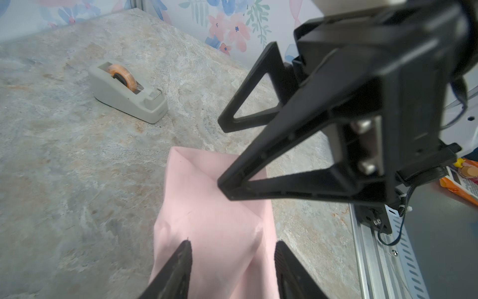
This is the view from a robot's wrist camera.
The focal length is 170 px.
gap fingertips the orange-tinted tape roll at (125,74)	0.30 m
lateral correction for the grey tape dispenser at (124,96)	left
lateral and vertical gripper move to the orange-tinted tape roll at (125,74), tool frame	left 0.17 m and up 0.07 m
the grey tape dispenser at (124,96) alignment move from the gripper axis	left 0.18 m and up 0.04 m
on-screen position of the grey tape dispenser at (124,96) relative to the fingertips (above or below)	above
